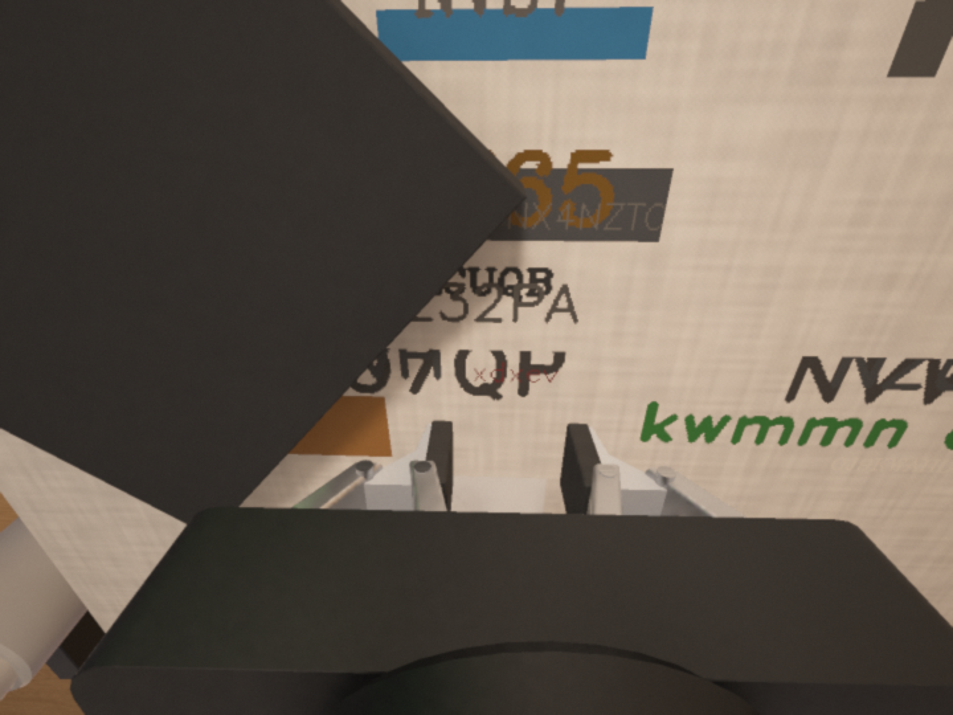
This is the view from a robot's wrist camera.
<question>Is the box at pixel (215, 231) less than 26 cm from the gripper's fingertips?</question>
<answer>yep</answer>
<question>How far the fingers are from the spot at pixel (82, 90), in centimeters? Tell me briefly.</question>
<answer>Looks like 16.3 cm.</answer>
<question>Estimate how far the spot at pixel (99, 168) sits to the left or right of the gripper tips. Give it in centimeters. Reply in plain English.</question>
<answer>12.7 cm to the left to line up with the spot at pixel (99, 168).</answer>
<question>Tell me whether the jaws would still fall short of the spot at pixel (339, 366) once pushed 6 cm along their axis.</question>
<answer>nope</answer>
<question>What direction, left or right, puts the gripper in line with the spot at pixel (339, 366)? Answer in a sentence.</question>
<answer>For the spot at pixel (339, 366), it's left.</answer>
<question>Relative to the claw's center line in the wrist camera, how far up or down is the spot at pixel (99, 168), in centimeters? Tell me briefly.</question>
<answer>8.1 cm up relative to the gripper axis.</answer>
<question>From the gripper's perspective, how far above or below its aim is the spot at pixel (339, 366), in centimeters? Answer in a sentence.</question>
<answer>The spot at pixel (339, 366) is 1.2 cm up.</answer>
